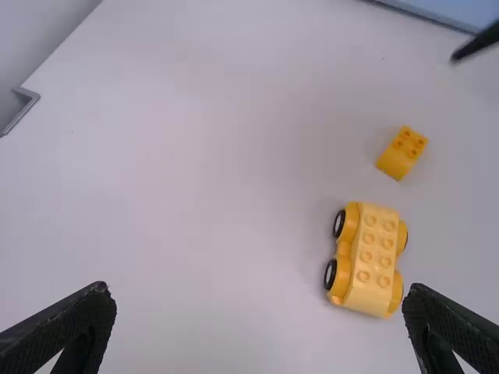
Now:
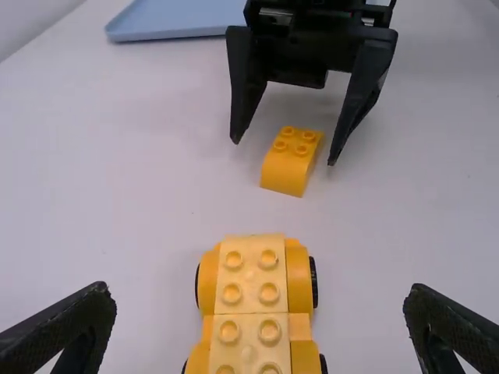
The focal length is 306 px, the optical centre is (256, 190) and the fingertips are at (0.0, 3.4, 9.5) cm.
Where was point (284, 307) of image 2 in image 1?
[394, 251]
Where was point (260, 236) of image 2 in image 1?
[386, 211]
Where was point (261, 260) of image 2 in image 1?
[386, 226]
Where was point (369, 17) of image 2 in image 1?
out of view
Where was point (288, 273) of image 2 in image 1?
[397, 235]
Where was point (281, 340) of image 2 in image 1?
[391, 266]
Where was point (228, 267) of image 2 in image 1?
[368, 224]
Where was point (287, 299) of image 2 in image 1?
[396, 248]
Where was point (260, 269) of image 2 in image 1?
[385, 230]
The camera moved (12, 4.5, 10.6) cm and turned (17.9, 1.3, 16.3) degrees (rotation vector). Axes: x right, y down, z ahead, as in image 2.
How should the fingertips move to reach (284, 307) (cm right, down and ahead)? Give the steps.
Match in image 1: (394, 251)
Lens distortion: small
Without the rotation = (394, 251) rotated by (-17.9, -1.3, -16.3) degrees = (425, 311)
Parallax in x = 425 - 284 = 141 px
Pixels from centre = 425 - 256 = 169 px
Depth = (focal length * move right - pixels from centre * move ahead) / parallax = (306 * 12 - 169 * 10.6) / 141 = (3672 - 1791.4) / 141 = 1880.6 / 141 = 13.3 cm
Right of the camera = (x - centre x) * depth / focal length = (284 - 256) * 13.3 / 306 = 1.2 cm
Down from the camera = (y - centre y) * depth / focal length = (307 - 190) * 13.3 / 306 = 5.1 cm
Offset = (right, down, depth) - fingertips = (1.2, 5.1, 13.3) - (0.0, 3.4, 9.5) = (1.2, 1.7, 3.8) cm
Between the fingers? no
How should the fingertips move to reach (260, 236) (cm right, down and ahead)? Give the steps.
Match in image 1: (386, 211)
Lens distortion: small
Without the rotation = (386, 211) rotated by (-17.9, -1.3, -16.3) degrees = (399, 271)
Parallax in x = 399 - 260 = 139 px
Pixels from centre = 399 - 256 = 143 px
Depth = (focal length * move right - pixels from centre * move ahead) / parallax = (306 * 12 - 143 * 10.6) / 139 = (3672 - 1515.8) / 139 = 2156.2 / 139 = 15.5 cm
Right of the camera = (x - centre x) * depth / focal length = (260 - 256) * 15.5 / 306 = 0.2 cm
Down from the camera = (y - centre y) * depth / focal length = (236 - 190) * 15.5 / 306 = 2.3 cm
Offset = (right, down, depth) - fingertips = (0.2, 2.3, 15.5) - (0.0, 3.4, 9.5) = (0.2, -1.1, 6.0) cm
Between the fingers? no
